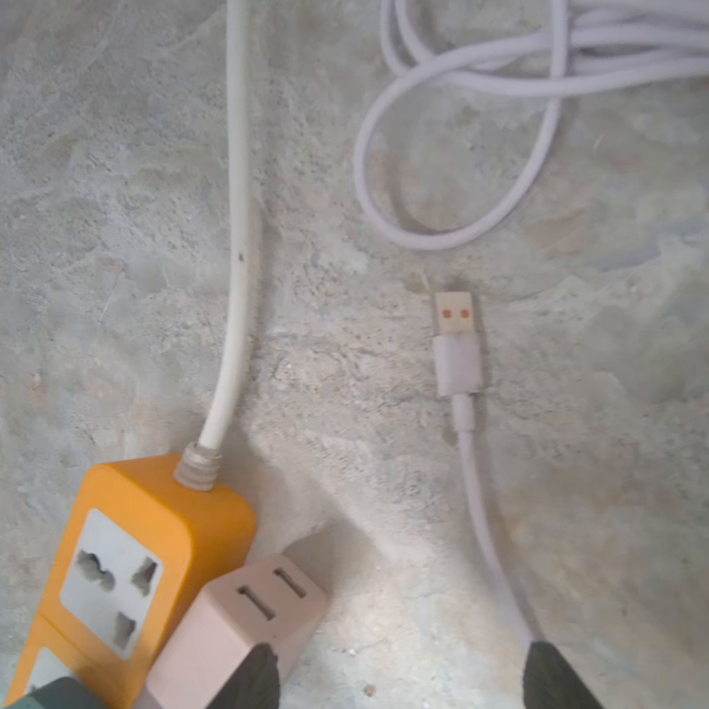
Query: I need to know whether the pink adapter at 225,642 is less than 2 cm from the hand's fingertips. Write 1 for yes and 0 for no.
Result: 0
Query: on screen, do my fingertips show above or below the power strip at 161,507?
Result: below
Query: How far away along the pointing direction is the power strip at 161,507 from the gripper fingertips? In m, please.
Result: 0.051 m
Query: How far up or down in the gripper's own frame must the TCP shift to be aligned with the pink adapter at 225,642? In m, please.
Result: 0.022 m down
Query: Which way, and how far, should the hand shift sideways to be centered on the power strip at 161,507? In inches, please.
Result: 3.0 in to the left
